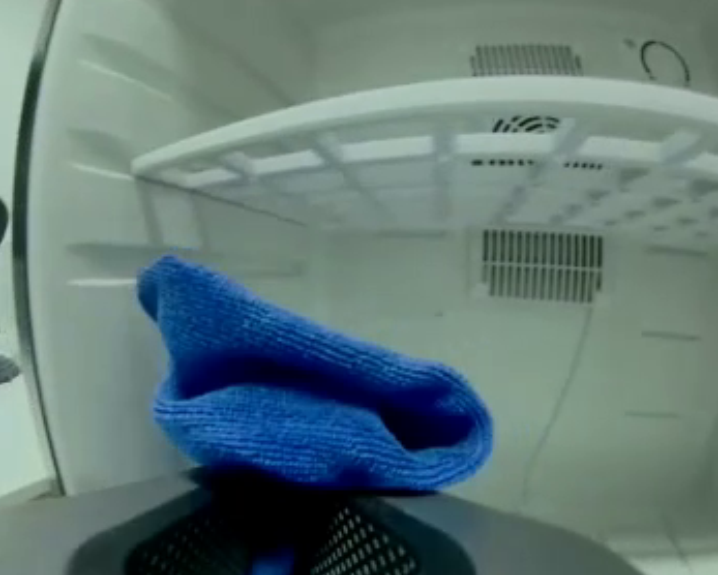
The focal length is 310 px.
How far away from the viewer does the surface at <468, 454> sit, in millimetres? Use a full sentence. Along the camera's viewing axis, the surface at <468, 454> is 84 mm out.
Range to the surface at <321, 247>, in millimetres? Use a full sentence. The distance between the lens and the surface at <321, 247> is 263 mm.
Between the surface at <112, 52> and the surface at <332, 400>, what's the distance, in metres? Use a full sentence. The actual distance between the surface at <112, 52> and the surface at <332, 400> is close to 0.147 m.
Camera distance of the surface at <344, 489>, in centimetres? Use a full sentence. The camera sees the surface at <344, 489> at a depth of 7.8 cm.
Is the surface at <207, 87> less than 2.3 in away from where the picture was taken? No.
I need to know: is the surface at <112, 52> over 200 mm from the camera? No.
